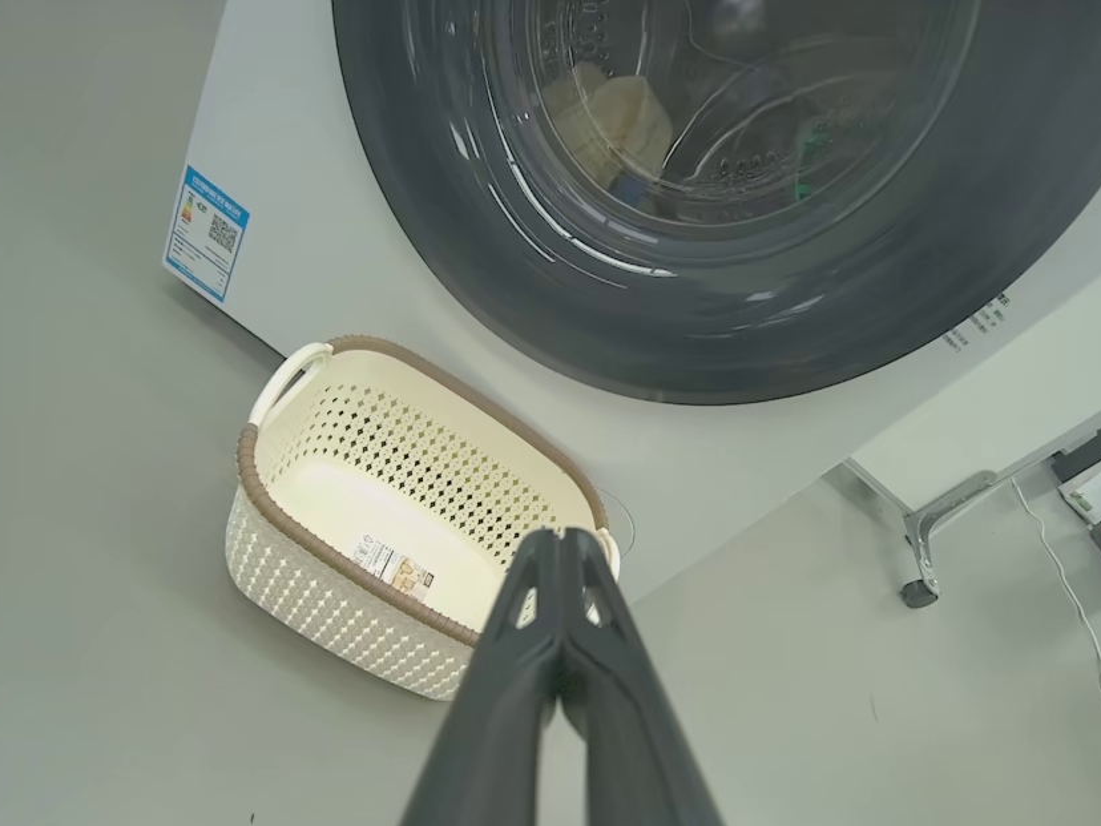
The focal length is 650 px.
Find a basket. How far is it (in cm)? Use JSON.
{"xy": [399, 479], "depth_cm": 60.6}
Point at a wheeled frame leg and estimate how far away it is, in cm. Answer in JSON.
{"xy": [919, 592], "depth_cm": 115.4}
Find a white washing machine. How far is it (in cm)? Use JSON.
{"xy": [689, 204], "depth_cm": 46.4}
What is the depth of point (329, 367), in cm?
50.8
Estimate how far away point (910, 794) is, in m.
0.825
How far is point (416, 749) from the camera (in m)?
0.485
